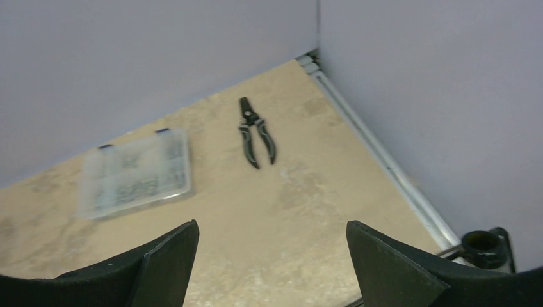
How far is the spot at [180, 107] from where the picture was taken in m? Roughly is fine. Number only. -> 0.61
Find the distance between the spot at [376, 82] and the camera. Answer in m. Roughly is fine. Number only. -> 0.49
I need to know if the spot at [192, 23] is closer than 0.2 m to the camera. Reply YES or NO. -> NO.
From where this photo was taken, how far away is the spot at [495, 140] in m? Roughly is fine. Number only. -> 0.32
